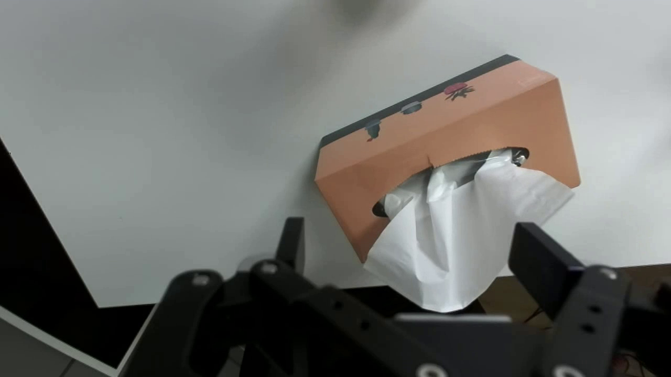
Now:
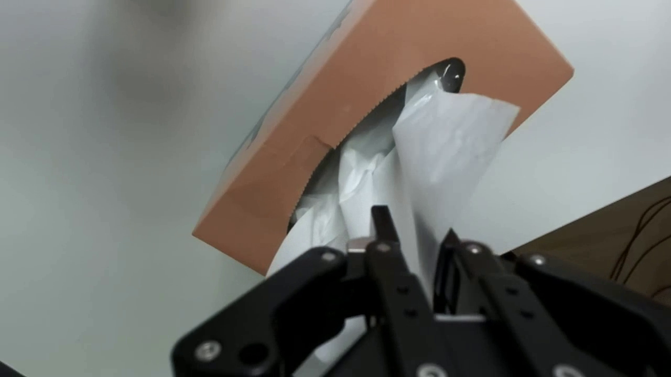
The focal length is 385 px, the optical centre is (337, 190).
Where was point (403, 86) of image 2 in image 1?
[490, 150]
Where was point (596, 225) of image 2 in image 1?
[510, 298]
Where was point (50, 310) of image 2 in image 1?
[118, 186]
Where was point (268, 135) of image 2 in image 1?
[401, 143]
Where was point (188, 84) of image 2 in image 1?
[328, 75]
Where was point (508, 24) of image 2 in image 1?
[561, 144]
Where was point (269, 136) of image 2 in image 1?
[402, 144]
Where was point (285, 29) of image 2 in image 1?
[412, 71]
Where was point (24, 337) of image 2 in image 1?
[80, 199]
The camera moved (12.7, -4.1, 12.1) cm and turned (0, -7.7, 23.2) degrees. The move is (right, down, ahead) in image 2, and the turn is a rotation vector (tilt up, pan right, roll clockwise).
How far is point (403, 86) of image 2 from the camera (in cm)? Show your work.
Match in image 1: (490, 150)
Lens distortion: small
Corrected for the turn = (490, 150) rotated by (0, 7.7, -23.2) degrees = (521, 76)
Disparity in x = 521 - 403 = 118 px
Pixels from centre = 521 - 337 = 184 px
Depth = (focal length * move right - pixels from centre * move ahead) / disparity = (385 * 12.7 - 184 * 12.1) / 118 = (4889.5 - 2226.4) / 118 = 2663.1 / 118 = 22.6 cm
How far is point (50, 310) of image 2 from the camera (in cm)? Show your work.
Match in image 1: (118, 186)
Lens distortion: small
Corrected for the turn = (118, 186) rotated by (0, 7.7, -23.2) degrees = (196, 258)
Disparity in x = 196 - 50 = 146 px
Pixels from centre = 196 - 337 = -141 px
Depth = (focal length * move right - pixels from centre * move ahead) / disparity = (385 * 12.7 - (-141) * 12.1) / 146 = (4889.5 - (-1706.1)) / 146 = 6595.6 / 146 = 45.2 cm
